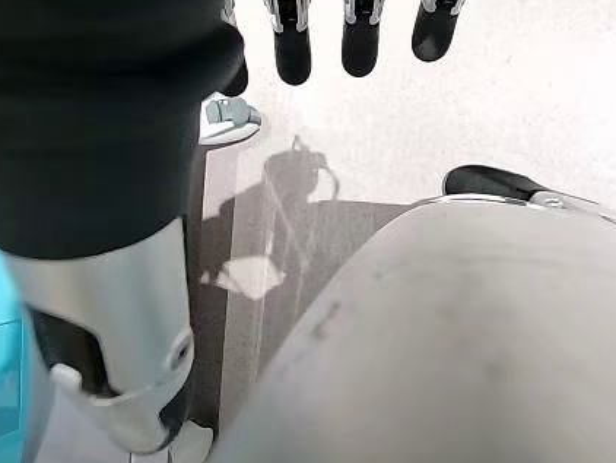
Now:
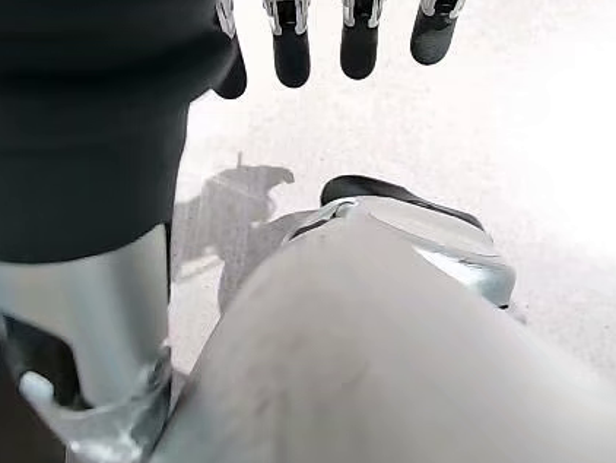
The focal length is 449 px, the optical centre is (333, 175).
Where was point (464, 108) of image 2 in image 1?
[592, 95]
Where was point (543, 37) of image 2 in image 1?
out of view
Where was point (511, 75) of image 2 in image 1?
out of view
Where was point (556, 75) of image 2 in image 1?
out of view
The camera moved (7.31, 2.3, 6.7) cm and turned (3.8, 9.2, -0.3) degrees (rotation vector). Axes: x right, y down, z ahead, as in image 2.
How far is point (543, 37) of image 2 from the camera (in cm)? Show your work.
Same point in image 1: out of view, so can't triangulate
Depth by eye ≈ 55.4 cm
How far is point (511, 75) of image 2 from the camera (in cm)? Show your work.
Same point in image 1: out of view, so can't triangulate
Depth by eye ≈ 56.5 cm
